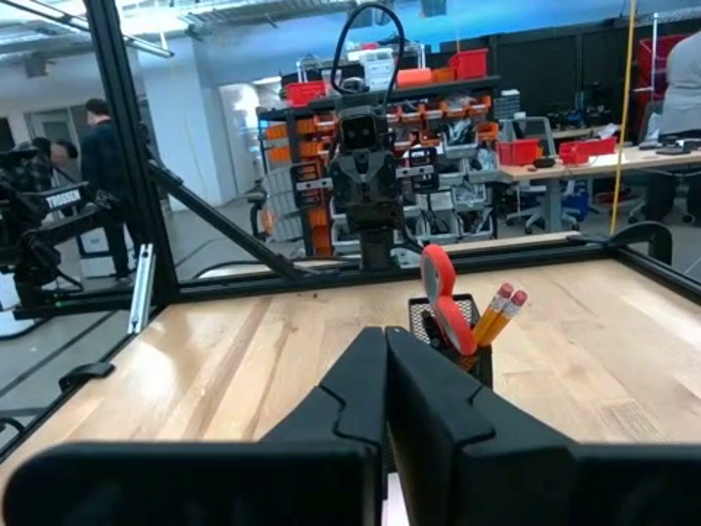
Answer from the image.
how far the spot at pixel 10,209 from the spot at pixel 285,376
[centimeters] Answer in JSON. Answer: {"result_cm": 57.1}
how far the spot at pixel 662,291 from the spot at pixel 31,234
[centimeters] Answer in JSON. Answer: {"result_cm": 92.1}
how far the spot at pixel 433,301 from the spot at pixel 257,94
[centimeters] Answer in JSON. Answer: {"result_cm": 472.2}
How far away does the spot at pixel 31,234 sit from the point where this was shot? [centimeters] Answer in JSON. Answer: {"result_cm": 74.7}
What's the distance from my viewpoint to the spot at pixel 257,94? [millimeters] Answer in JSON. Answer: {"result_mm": 4611}
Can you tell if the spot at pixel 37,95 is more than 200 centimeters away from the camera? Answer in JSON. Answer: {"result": true}
